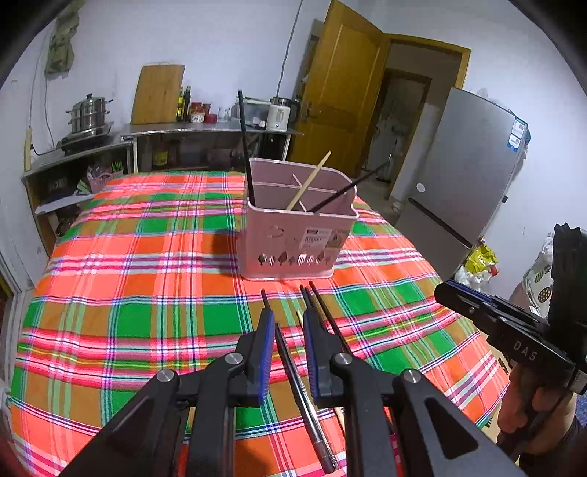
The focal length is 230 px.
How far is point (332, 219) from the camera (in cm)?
27.6
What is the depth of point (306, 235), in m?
0.284
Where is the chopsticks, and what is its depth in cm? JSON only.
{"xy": [305, 396], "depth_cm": 19.7}
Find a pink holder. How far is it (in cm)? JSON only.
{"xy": [297, 239], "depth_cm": 28.5}
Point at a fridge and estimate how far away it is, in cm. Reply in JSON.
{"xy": [455, 184], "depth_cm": 91.6}
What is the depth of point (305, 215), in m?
0.261
